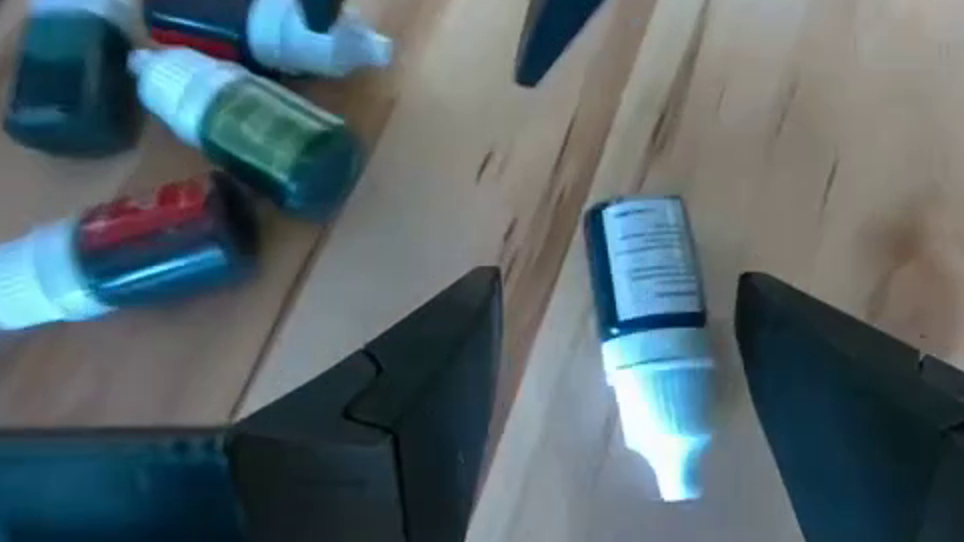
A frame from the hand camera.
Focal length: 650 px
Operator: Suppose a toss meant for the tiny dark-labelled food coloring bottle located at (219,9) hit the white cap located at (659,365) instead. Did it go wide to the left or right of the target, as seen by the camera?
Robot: right
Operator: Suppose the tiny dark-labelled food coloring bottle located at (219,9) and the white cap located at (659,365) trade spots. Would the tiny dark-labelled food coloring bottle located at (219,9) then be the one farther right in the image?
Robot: yes
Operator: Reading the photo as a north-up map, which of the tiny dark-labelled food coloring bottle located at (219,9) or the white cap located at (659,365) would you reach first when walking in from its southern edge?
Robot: the white cap
